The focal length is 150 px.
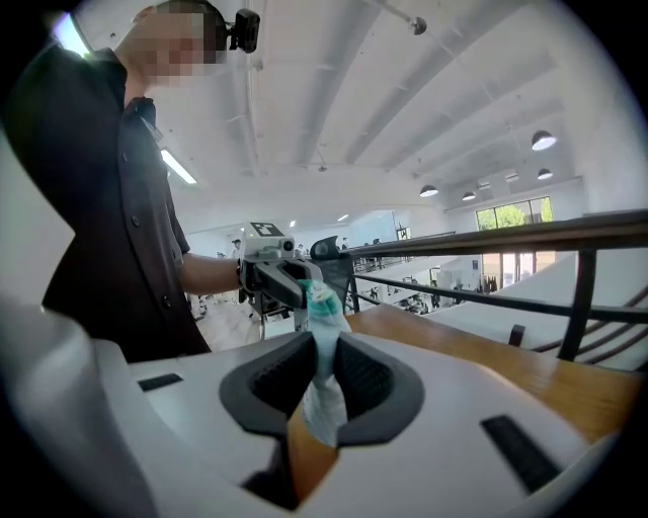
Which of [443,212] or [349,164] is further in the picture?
[443,212]

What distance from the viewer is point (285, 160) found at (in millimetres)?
3694

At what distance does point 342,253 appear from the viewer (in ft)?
3.508

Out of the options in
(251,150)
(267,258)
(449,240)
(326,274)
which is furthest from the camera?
(251,150)

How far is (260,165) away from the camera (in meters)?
3.386

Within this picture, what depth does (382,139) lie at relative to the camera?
3330 millimetres

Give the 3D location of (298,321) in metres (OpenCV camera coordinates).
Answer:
(-0.029, 0.076, 0.166)

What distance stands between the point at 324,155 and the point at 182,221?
4684mm

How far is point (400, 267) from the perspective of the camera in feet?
18.089

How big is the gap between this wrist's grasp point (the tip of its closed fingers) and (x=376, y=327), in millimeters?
517

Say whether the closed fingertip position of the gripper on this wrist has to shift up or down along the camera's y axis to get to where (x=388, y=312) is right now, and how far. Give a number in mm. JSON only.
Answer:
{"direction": "down", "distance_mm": 205}

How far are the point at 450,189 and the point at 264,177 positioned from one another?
772.2 centimetres

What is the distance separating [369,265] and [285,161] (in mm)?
4578

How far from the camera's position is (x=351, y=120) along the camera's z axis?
2.716 metres

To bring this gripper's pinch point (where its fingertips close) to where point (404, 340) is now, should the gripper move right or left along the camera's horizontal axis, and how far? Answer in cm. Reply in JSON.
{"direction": "right", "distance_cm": 26.0}

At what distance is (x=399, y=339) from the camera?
41.7cm

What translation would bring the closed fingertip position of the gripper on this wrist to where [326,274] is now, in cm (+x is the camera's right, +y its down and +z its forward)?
(3.3, 9.9, 106.5)

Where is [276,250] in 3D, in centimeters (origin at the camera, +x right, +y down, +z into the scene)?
(-7.7, -0.8, 24.6)

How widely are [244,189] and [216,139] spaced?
1.785 m

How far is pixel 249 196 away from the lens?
4.029 m

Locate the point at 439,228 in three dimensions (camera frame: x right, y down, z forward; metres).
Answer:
(5.230, -1.213, 5.784)

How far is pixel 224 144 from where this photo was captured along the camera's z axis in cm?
239.9

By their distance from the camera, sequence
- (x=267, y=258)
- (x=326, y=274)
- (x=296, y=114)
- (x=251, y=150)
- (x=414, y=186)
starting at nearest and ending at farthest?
(x=267, y=258) < (x=326, y=274) < (x=296, y=114) < (x=251, y=150) < (x=414, y=186)

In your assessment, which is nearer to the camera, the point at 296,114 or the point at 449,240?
the point at 449,240

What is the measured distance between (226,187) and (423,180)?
23.648 feet

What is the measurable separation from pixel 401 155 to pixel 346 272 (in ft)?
16.648

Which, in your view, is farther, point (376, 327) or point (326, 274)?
point (326, 274)
